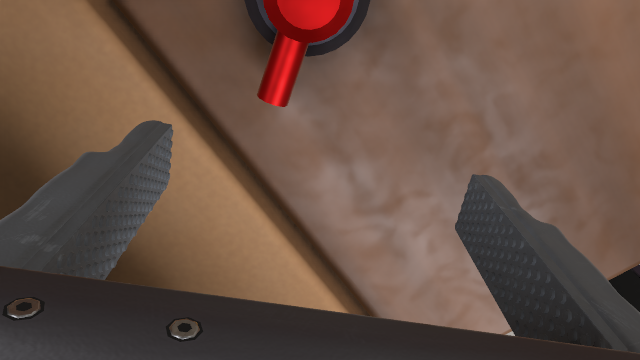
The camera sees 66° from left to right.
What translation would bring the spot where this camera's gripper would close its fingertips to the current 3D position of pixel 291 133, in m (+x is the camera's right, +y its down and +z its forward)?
(-0.019, -0.030, 0.141)

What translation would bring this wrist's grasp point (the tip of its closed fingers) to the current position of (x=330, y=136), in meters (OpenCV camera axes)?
(0.007, -0.028, 0.143)

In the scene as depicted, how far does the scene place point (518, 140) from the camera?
334 mm

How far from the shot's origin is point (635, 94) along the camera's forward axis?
12.77 inches

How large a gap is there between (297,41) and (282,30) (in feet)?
0.058

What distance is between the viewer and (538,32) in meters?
0.306

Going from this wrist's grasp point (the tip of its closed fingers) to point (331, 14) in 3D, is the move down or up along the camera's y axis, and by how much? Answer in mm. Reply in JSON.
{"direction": "up", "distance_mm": 78}

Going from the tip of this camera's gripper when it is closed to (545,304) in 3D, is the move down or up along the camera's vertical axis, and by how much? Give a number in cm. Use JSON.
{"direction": "down", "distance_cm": 3.2}

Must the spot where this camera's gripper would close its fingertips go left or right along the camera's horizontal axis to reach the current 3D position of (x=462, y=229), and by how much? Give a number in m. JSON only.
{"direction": "right", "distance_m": 0.053}

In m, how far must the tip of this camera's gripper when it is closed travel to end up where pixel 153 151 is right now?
0.061

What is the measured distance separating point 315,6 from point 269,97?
5.7 centimetres

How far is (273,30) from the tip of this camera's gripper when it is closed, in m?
0.123

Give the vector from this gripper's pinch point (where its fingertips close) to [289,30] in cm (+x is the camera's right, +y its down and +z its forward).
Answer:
(-1.5, -7.2, 5.4)

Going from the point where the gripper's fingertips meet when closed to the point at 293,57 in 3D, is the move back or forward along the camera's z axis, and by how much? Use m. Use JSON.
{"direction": "forward", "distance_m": 0.076}

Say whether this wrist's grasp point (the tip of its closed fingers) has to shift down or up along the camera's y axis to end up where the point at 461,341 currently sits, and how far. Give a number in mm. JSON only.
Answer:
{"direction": "down", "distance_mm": 25}

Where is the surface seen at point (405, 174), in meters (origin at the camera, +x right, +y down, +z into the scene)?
(0.059, -0.004, 0.341)

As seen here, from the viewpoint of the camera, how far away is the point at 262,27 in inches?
10.84

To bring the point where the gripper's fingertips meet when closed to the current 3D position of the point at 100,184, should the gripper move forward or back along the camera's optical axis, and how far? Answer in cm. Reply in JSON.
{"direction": "back", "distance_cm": 6.3}

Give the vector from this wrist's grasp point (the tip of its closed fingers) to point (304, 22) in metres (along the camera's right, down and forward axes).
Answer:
(-0.008, -0.074, 0.050)
